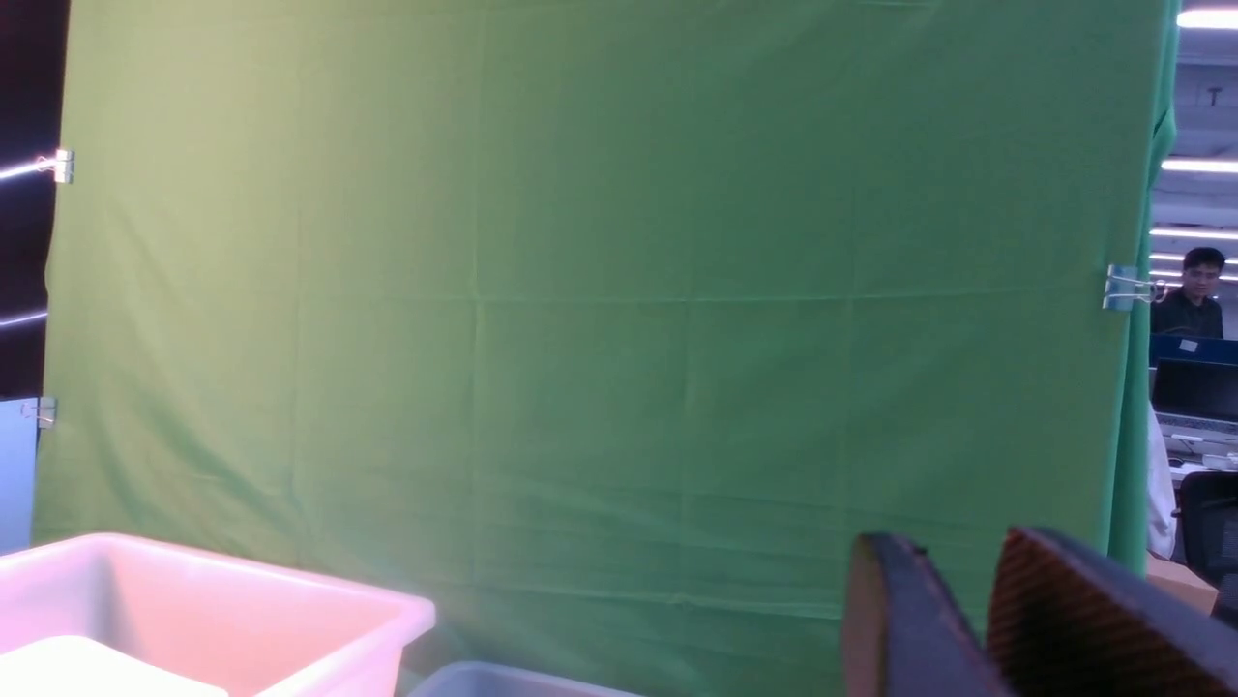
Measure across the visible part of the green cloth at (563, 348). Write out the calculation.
Real span ~ 100.8 cm
Edge pixels: (48, 348), (1146, 348)
Apparent span = 1146 - 48 = 1098 px
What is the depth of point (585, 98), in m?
0.710
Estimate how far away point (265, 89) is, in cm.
81.1
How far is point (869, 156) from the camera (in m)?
0.645
